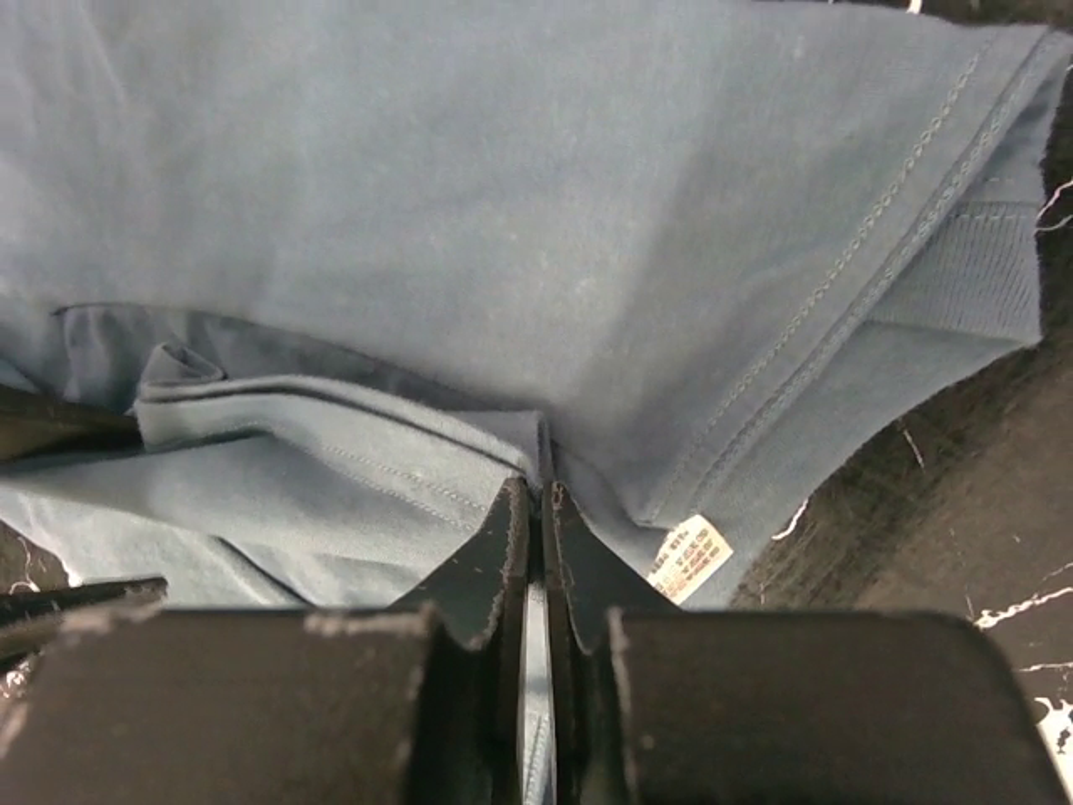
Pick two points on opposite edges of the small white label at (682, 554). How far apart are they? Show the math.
Actual span ≈ 1.4 cm
Edge pixels: (668, 540), (707, 579)
Apparent span = sqrt((707 - 668)^2 + (579 - 540)^2) = 55 px
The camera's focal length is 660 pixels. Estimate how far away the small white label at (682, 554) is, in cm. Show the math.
Depth = focal length * actual span / apparent span = 660 * 1.4 / 55 = 16.8 cm
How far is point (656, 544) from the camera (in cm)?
16.1
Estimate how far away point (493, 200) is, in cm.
15.6
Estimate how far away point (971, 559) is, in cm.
14.7
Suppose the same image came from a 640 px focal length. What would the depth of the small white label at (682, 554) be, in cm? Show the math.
Depth = focal length * actual span / apparent span = 640 * 1.4 / 55 = 16.3 cm
